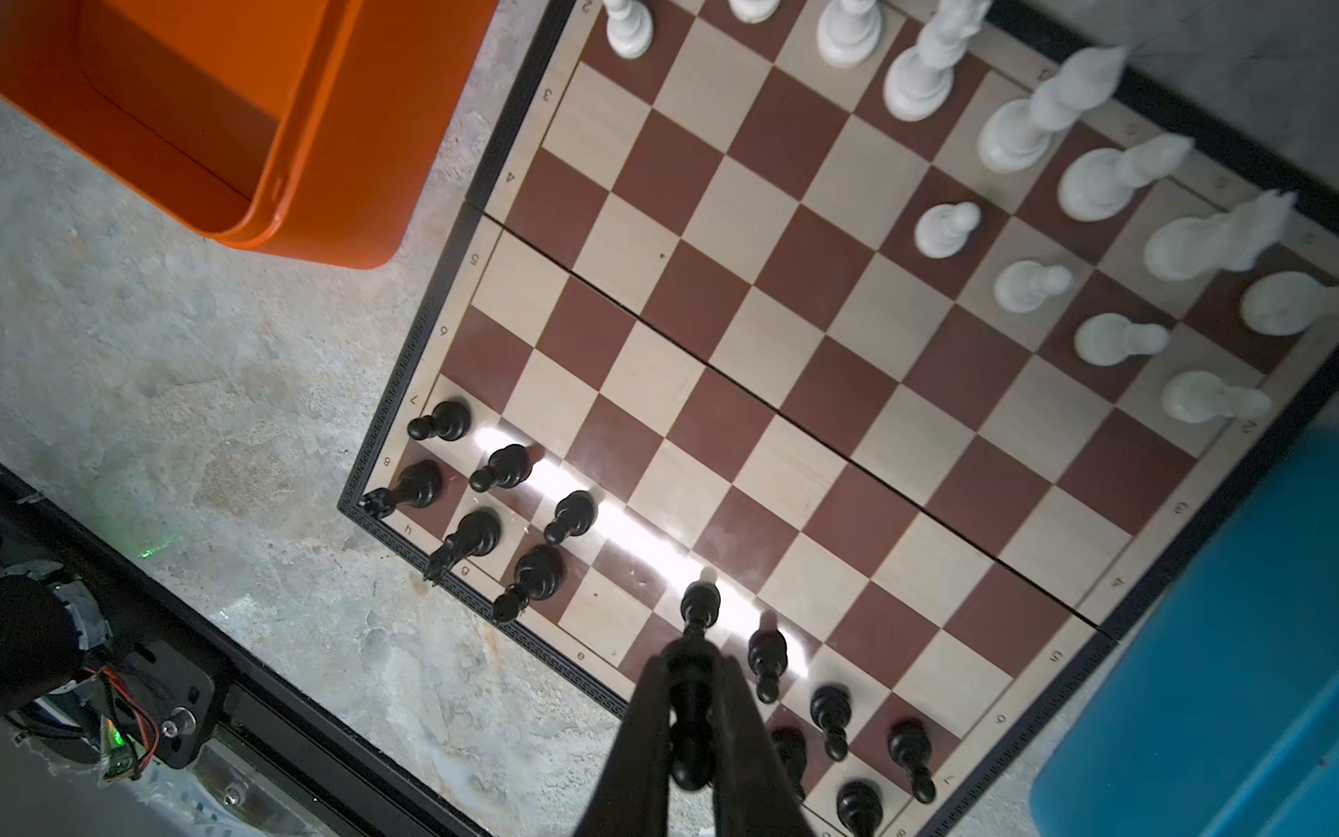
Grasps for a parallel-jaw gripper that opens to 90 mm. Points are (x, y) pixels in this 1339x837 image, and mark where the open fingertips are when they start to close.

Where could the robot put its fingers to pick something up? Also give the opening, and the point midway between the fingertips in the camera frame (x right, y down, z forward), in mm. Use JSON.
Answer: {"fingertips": [[436, 527], [508, 548]], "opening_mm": 33, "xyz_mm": [-90, 49, 196]}

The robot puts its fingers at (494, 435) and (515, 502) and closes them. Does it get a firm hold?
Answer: Yes

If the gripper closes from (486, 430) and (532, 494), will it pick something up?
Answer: Yes

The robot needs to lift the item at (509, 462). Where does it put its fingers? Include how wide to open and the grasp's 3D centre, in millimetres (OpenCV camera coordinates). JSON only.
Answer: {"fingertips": [[469, 468], [540, 468]], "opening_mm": 32, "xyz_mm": [-74, 22, 191]}

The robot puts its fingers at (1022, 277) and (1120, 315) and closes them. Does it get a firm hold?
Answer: No

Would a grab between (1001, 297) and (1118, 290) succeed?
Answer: No

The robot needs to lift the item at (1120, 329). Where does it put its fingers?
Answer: [[1109, 257], [1111, 420]]

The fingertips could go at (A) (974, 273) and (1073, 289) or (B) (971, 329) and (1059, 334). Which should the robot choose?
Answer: A

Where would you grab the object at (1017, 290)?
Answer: [[969, 286], [1074, 288]]

